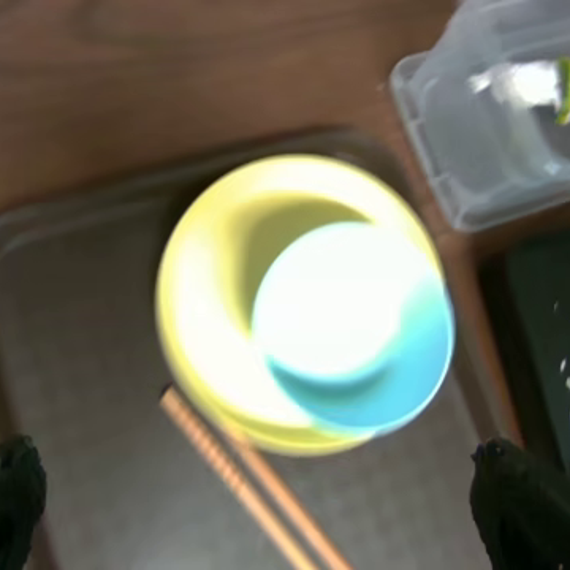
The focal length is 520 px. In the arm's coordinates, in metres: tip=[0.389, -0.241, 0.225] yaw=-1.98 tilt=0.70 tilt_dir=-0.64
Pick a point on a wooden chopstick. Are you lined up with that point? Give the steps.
Wooden chopstick: pixel (197, 434)
Spot straight below the gripper: (179, 421)
Offset right in the image ≈ 0.011 m
Offset up in the image ≈ -0.007 m
Image right, in the arm's axes = (cos(yaw), sin(yaw)) = (cos(-1.98), sin(-1.98)) = (-0.398, -0.917)
Image up, in the arm's axes = (-sin(yaw), cos(yaw)) = (0.917, -0.398)
Move = offset right · image right + offset up · image up = 0.011 · (-0.398, -0.917) + (-0.007) · (0.917, -0.398) = (-0.011, -0.007) m
Target = tip + move = (0.389, -0.241) + (-0.011, -0.007) = (0.378, -0.248) m
Distance to move = √((-0.011)² + (-0.007)²) = 0.013 m
Lined up (within 0.02 m)? 0.013 < 0.02, so yes
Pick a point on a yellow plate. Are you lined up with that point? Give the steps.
Yellow plate: pixel (292, 192)
Spot straight below the gripper: (179, 421)
Offset right in the image ≈ 0.068 m
Offset up in the image ≈ 0.147 m
Image right, in the arm's axes = (cos(yaw), sin(yaw)) = (cos(-1.98), sin(-1.98)) = (-0.398, -0.917)
Image up, in the arm's axes = (-sin(yaw), cos(yaw)) = (0.917, -0.398)
Move = offset right · image right + offset up · image up = 0.068 · (-0.398, -0.917) + 0.147 · (0.917, -0.398) = (0.108, -0.121) m
Target = tip + move = (0.389, -0.241) + (0.108, -0.121) = (0.497, -0.362) m
Distance to move = √(0.108² + (-0.121)²) = 0.162 m
Lined up (within 0.02 m)? 0.162 ≥ 0.02, so no
